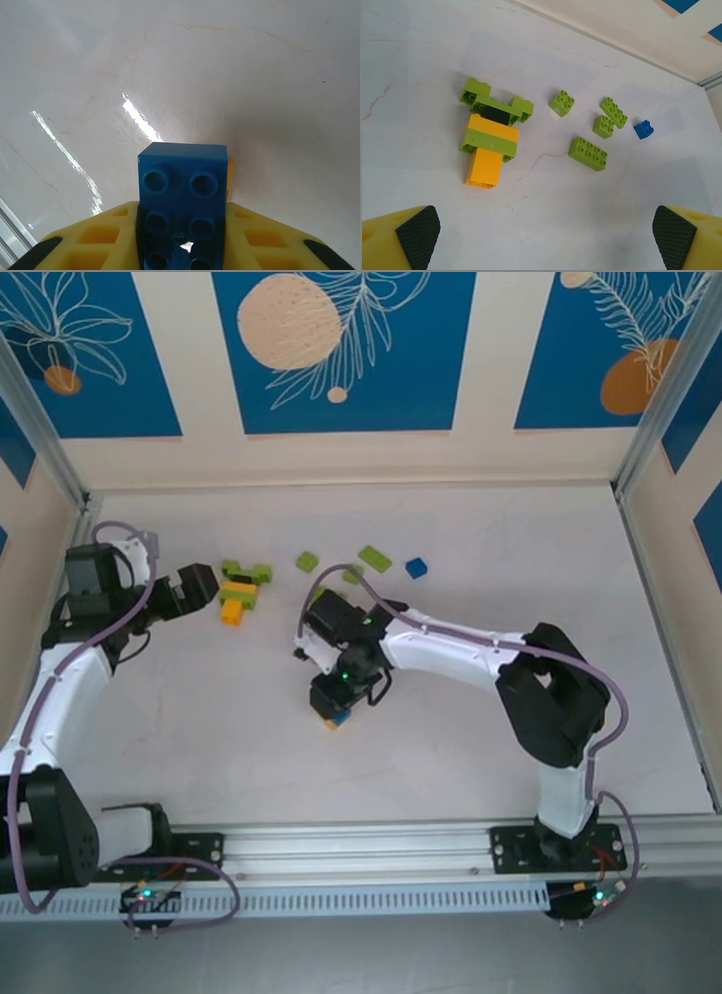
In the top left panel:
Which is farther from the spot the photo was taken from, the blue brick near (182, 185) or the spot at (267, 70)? The spot at (267, 70)
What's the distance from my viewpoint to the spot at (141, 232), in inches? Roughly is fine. 3in
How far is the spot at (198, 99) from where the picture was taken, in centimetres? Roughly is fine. 13cm
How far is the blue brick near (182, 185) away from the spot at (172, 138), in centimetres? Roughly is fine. 6cm
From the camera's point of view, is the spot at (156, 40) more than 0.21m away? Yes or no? No
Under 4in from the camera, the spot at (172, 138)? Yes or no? No
